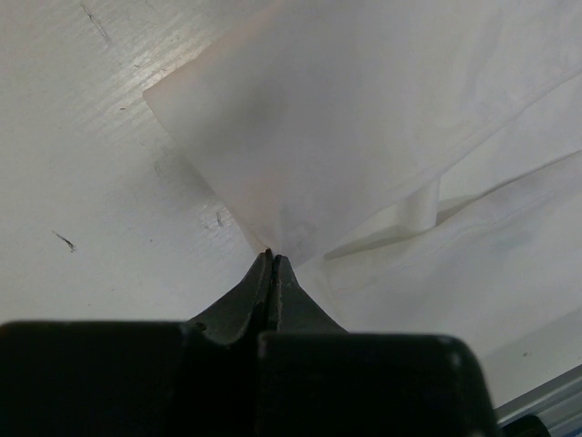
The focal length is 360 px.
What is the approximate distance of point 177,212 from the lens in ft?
0.608

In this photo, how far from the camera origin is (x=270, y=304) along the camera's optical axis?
3.68 inches

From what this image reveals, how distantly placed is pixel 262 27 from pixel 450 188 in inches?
5.08

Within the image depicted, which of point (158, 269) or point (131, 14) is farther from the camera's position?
point (158, 269)

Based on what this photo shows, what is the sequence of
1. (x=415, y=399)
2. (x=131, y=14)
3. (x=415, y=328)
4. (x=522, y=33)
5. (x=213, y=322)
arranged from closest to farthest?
(x=415, y=399) → (x=213, y=322) → (x=131, y=14) → (x=522, y=33) → (x=415, y=328)

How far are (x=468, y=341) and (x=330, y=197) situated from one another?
0.531 feet

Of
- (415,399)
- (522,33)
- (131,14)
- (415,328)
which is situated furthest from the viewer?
(415,328)

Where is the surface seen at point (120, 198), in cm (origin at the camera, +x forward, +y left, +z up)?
(17.8, 8.5, 1.1)

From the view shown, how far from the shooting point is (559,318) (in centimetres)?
25.8

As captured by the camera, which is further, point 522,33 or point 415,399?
point 522,33

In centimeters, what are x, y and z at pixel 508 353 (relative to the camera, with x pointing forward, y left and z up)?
(26.8, -16.7, -10.1)

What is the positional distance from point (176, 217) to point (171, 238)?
0.013 metres

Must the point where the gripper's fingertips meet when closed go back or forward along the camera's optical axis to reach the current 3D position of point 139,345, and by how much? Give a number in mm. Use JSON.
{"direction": "back", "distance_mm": 117}

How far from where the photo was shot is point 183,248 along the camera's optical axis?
0.638 feet

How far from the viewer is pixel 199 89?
160 mm

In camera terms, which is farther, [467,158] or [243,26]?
[467,158]

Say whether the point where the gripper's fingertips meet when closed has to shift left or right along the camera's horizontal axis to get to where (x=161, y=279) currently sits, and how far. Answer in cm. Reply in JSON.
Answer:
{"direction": "left", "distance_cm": 6.7}

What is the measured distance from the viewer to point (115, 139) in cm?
16.6

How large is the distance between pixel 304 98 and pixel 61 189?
12.6 centimetres

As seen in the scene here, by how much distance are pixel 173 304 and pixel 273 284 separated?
0.122m

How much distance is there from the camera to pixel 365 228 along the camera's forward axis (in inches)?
7.94

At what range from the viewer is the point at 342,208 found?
0.193m

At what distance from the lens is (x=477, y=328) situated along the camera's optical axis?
0.251m

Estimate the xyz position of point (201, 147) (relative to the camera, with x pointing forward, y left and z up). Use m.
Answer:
(0.171, 0.043, 0.036)

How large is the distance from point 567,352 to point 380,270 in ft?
0.625

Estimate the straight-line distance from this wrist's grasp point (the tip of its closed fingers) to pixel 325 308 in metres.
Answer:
0.087

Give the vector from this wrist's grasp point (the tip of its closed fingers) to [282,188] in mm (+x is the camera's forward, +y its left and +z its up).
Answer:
(35, -2, 35)
